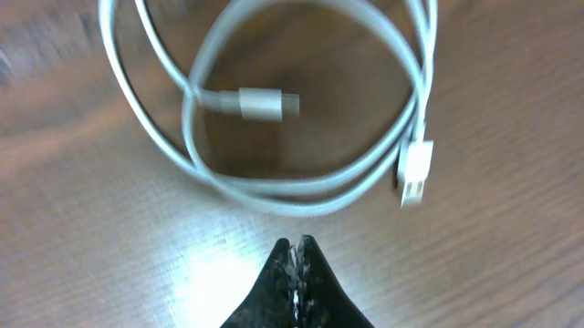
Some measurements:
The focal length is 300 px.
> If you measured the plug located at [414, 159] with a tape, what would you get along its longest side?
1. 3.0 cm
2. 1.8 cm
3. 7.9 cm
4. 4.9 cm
1
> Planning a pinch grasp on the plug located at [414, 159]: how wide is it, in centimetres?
1.4 cm
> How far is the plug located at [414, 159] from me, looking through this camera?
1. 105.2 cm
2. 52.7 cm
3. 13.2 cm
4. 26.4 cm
3
